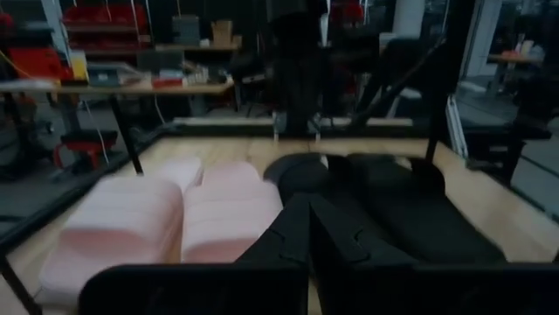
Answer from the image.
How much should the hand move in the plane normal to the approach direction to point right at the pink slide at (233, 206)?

The sideways and vertical offset from the gripper's axis to the pink slide at (233, 206) is 5.4 cm left and 7.4 cm down.

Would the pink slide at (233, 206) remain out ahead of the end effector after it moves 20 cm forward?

no

